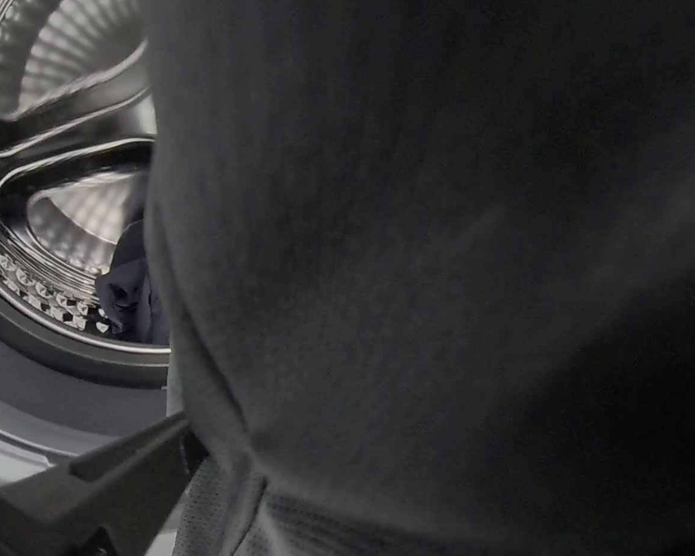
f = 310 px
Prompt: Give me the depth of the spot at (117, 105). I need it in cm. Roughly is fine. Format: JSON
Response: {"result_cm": 24}

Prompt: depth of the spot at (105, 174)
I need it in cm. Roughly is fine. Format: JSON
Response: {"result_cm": 28}

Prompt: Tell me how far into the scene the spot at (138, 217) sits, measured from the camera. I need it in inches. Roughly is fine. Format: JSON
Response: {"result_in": 13}

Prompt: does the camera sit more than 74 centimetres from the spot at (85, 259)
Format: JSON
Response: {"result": false}

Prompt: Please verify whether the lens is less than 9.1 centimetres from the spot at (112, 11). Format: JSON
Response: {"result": false}

